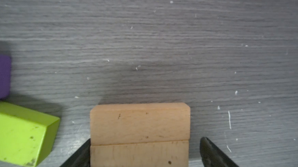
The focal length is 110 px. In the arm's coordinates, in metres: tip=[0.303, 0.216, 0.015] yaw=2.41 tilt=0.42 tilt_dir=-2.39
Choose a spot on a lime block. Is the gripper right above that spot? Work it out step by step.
Lime block: pixel (21, 133)
Going straight down, the gripper lands at: (150, 142)
Offset right in the image ≈ -0.088 m
Offset up in the image ≈ 0.015 m
Image right, in the arm's axes = (cos(yaw), sin(yaw)) = (cos(2.41), sin(2.41)) = (-0.744, 0.668)
Image up, in the arm's axes = (-sin(yaw), cos(yaw)) = (-0.668, -0.744)
Move = offset right * image right + offset up * image up = -0.088 * (-0.744, 0.668) + 0.015 * (-0.668, -0.744) = (0.055, -0.070) m
New position = tip + move = (0.303, 0.216) + (0.055, -0.070) = (0.358, 0.146) m
Length of the move = sqrt(0.055^2 + (-0.070)^2) = 0.089 m
Lined up (within 0.02 m)? 0.089 >= 0.02, so no
